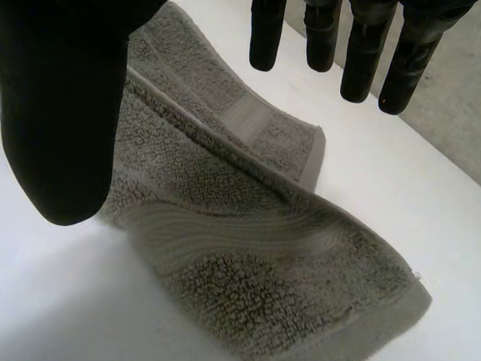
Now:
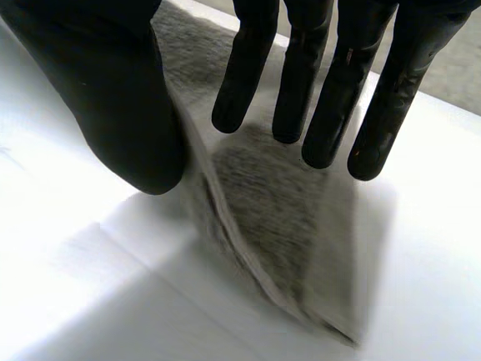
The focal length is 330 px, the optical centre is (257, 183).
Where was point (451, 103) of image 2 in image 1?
[432, 144]
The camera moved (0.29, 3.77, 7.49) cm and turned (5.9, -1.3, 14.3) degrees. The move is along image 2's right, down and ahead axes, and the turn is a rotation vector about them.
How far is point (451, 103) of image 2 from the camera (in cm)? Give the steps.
In image 1: (432, 144)
Lens distortion: small
Without the rotation = (432, 144) rotated by (-5.9, 1.3, -14.3) degrees = (428, 135)
Disparity in y = 135 - 103 = 32 px
Pixels from centre = 135 - 183 = -48 px
Depth = (focal length * move down - pixels from centre * move ahead) / disparity = (330 * 3.77 - (-48) * 7.49) / 32 = (1244.1 - (-359.52)) / 32 = 1603.62 / 32 = 50.1 cm
